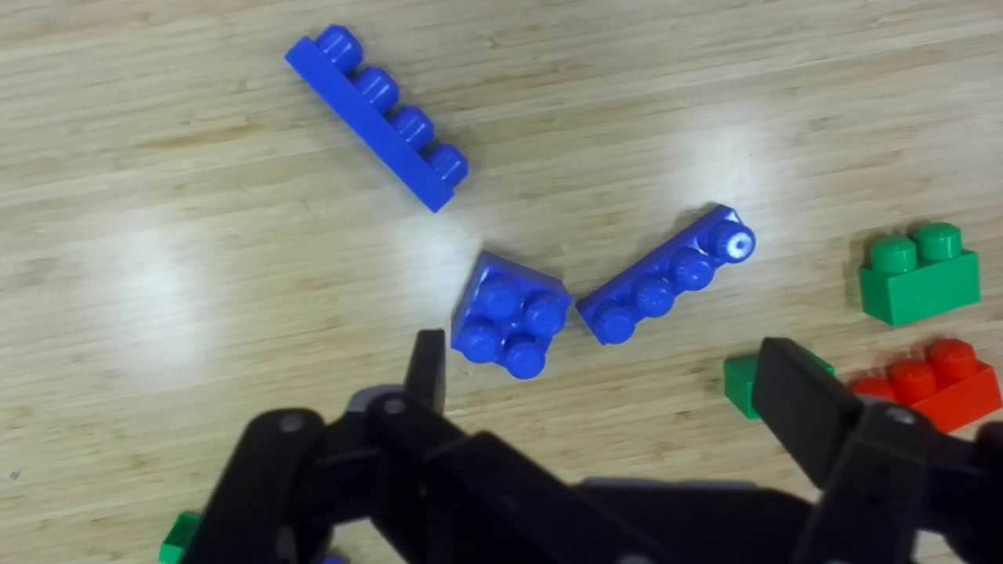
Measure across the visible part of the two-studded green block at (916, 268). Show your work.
True size ≈ 6.0 cm
Opposite edges: (907, 237), (930, 317)
Size in pixels = √((930 − 907)² + (317 − 237)²) = 83 px
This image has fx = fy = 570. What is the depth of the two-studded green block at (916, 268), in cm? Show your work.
Depth = focal length × true size ÷ size in pixels = 570 × 6.0 ÷ 83 = 41.2 cm
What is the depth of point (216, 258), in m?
0.397
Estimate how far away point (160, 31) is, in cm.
35.5
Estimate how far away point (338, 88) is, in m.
0.342
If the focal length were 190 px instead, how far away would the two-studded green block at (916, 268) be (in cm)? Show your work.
Depth = focal length × true size ÷ size in pixels = 190 × 6.0 ÷ 83 = 13.7 cm
